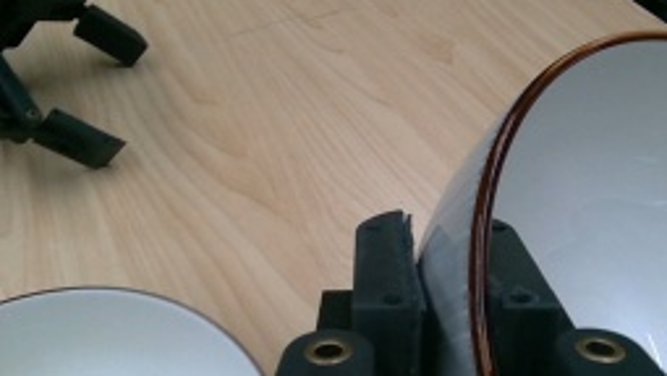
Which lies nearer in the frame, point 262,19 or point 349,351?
point 349,351

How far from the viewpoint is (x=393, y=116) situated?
0.364 metres

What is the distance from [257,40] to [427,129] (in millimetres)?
147

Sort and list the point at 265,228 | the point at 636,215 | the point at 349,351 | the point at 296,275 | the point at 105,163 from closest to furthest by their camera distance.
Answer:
1. the point at 349,351
2. the point at 636,215
3. the point at 296,275
4. the point at 265,228
5. the point at 105,163

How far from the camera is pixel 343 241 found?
29.9 centimetres

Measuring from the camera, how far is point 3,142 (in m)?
0.354

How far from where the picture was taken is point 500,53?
1.341 feet

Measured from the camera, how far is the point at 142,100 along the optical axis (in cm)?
37.8

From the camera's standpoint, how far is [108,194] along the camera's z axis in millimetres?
326

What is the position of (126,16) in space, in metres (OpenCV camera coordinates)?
(-0.151, -0.126, 0.441)

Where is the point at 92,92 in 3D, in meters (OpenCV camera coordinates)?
(-0.153, -0.061, 0.383)

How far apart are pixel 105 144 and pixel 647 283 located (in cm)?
27.3

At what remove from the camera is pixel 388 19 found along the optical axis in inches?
17.20

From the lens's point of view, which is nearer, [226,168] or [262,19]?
[226,168]

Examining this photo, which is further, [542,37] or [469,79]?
[542,37]

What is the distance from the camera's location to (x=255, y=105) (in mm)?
373

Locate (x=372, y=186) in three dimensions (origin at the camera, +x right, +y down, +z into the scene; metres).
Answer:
(0.023, 0.000, 0.325)

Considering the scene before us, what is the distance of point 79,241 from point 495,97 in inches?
10.39

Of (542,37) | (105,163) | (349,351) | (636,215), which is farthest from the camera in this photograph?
(542,37)

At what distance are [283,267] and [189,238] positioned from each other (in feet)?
0.175

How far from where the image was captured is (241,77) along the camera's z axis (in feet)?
1.289

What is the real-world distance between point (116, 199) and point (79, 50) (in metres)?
0.147

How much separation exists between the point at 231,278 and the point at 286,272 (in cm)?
2.7
